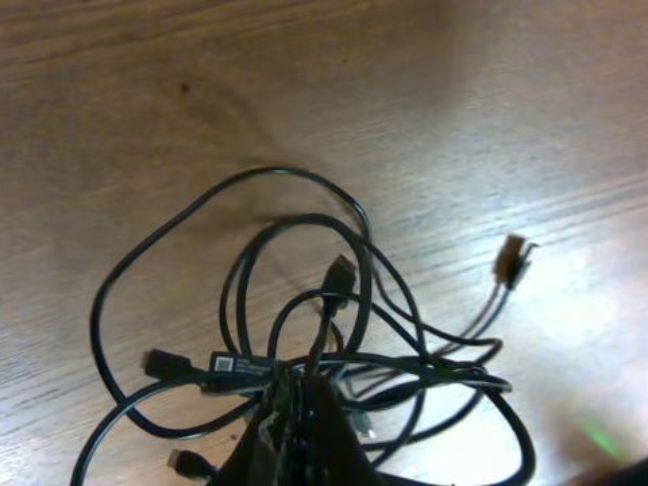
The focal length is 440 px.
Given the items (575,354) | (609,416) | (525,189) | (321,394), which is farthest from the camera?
(609,416)

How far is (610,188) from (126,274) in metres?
0.315

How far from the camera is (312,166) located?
231 mm

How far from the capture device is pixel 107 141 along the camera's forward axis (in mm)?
196

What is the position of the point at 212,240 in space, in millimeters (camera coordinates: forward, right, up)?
(229, -59, 1)

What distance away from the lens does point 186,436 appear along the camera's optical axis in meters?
0.268

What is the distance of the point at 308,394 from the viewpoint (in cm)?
8.2

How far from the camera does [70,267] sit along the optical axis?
211 mm

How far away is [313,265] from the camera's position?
0.254 metres

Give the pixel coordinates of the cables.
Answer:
(339, 277)

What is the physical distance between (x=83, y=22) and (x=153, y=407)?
0.671ft

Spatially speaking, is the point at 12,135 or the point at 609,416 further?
the point at 609,416

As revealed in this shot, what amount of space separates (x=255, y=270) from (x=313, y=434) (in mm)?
180

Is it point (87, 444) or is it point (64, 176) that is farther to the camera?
point (87, 444)

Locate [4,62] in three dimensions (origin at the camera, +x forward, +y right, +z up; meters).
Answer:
(0.173, -0.130, 0.074)

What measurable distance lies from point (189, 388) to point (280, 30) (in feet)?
0.666

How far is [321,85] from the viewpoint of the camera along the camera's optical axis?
21.7 cm

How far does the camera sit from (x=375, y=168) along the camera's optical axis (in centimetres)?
24.3
